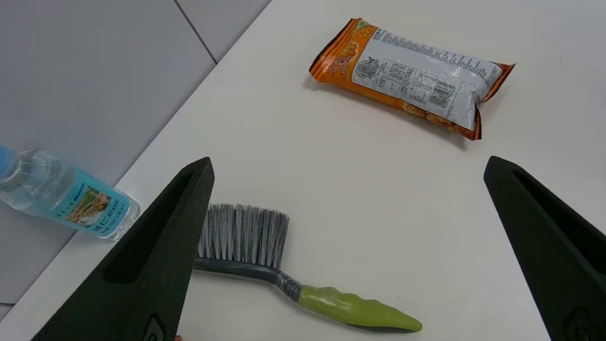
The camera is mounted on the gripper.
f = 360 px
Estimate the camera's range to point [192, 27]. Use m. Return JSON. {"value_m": 0.500}
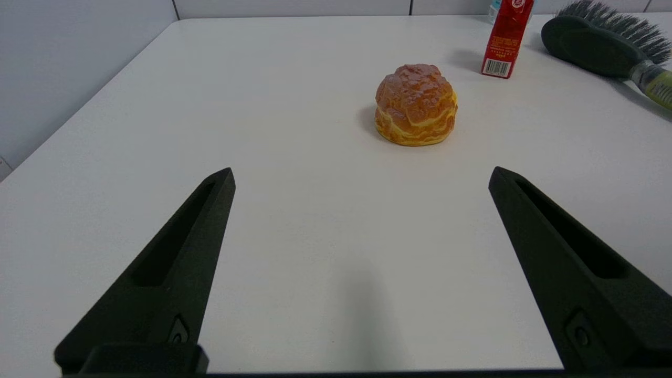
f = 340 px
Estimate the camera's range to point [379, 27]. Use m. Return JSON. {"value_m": 0.546}
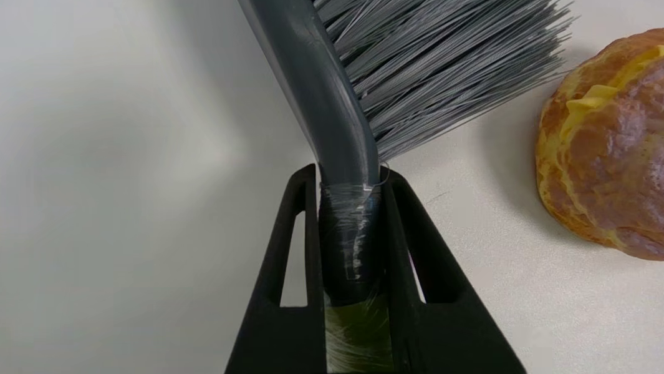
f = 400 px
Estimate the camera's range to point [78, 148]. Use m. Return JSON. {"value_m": 0.174}
